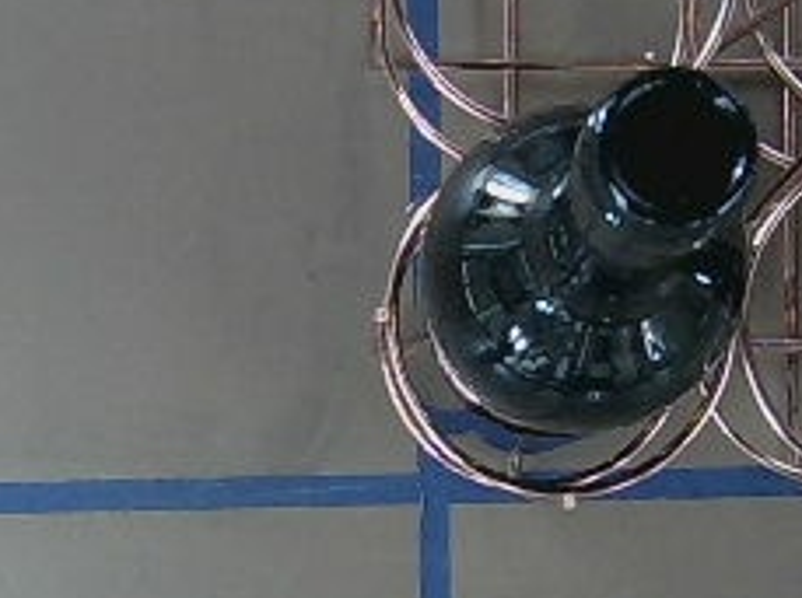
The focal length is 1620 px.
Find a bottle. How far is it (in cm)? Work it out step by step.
Location: (530, 274)
Opposite edges: (544, 112), (663, 408)
Apparent size = √((663 − 544)² + (408 − 112)²) = 319 px
Physical size ≈ 6.8 cm
Depth = focal length × physical size / apparent size = 1620 × 6.8 / 319 = 34.5 cm
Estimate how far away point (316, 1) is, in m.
0.51
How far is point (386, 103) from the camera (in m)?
0.51
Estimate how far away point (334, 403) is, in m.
0.51
